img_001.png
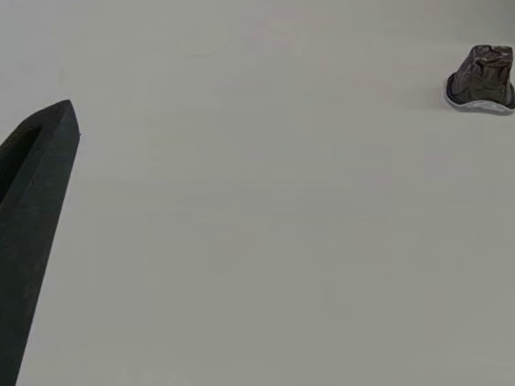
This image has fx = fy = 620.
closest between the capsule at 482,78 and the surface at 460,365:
The surface at 460,365.
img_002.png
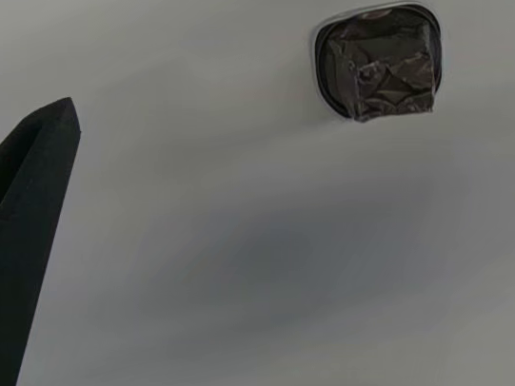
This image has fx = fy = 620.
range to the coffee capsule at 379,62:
13.9 cm.
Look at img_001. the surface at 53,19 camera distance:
35.0 cm.
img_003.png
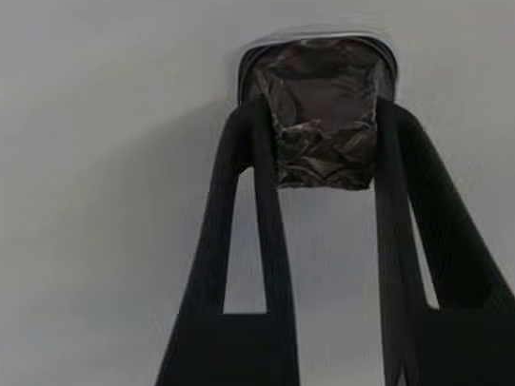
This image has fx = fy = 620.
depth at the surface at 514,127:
13.1 cm.
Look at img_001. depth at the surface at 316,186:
25.4 cm.
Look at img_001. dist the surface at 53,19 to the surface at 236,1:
10.7 cm.
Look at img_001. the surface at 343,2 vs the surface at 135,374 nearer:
The surface at 135,374.
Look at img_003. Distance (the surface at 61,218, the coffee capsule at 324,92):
7.9 cm.
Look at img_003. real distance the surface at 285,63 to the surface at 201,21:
2.4 cm.
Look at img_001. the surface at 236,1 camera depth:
36.5 cm.
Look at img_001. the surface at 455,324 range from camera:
20.7 cm.
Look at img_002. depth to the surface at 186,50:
16.3 cm.
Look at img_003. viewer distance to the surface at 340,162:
10.7 cm.
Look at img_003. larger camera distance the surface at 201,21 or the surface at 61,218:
The surface at 61,218.
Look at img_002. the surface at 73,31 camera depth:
16.2 cm.
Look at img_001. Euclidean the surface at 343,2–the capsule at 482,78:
11.4 cm.
